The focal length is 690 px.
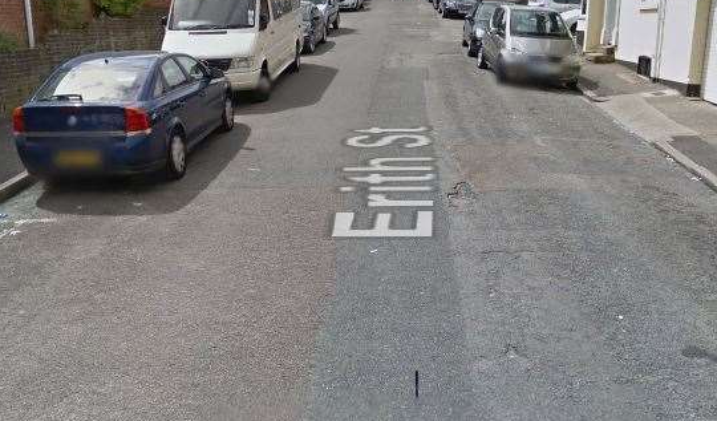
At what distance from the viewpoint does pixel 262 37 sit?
13.1 m

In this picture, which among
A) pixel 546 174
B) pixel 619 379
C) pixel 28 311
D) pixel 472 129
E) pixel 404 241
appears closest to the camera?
pixel 619 379

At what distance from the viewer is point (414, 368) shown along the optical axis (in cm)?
406

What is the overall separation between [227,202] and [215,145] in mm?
2824

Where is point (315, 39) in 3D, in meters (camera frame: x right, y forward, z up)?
(-1.33, 21.04, 5.23)

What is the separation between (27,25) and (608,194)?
1191 centimetres

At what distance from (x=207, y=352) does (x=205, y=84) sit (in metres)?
5.97

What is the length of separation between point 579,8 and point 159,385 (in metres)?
26.1

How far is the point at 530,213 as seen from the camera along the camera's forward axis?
272 inches

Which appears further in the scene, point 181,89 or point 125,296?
point 181,89

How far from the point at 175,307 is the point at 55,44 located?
31.6 ft

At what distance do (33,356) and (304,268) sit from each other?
209cm

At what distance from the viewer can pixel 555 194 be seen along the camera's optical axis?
24.7 ft

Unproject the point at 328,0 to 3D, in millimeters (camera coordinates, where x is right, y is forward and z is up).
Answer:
(-1106, 25194, 7667)

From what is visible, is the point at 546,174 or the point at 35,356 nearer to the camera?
the point at 35,356

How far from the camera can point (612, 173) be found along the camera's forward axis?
845cm

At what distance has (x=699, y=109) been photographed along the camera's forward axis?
11.9m

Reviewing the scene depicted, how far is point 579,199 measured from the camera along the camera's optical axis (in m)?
7.36

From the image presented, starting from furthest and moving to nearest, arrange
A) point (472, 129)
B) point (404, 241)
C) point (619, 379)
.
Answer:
1. point (472, 129)
2. point (404, 241)
3. point (619, 379)

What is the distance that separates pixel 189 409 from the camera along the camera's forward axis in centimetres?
369

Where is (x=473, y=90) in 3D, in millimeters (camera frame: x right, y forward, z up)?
(2309, 14058, 2417)

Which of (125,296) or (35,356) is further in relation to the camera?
(125,296)

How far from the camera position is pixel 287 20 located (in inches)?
616
